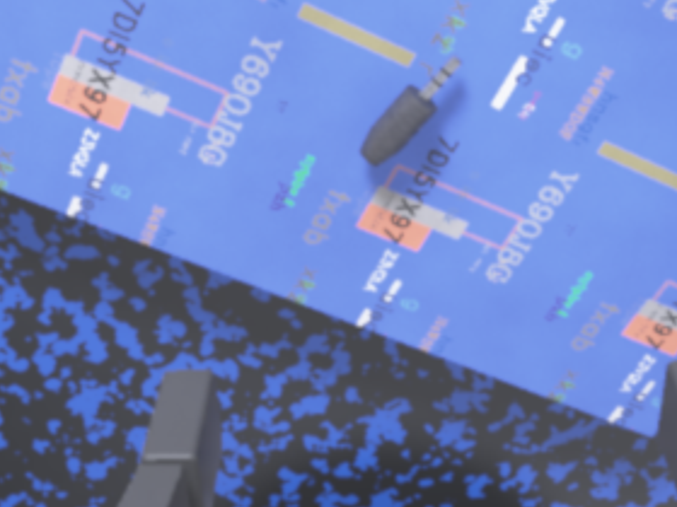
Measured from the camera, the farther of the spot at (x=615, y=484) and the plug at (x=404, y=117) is the spot at (x=615, y=484).
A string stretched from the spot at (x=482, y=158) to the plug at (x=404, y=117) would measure 3.0 cm.
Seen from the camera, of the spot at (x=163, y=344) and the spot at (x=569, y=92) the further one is the spot at (x=163, y=344).
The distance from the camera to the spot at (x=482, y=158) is 26.6 cm.
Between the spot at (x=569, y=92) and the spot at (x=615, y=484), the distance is 17.1 cm.
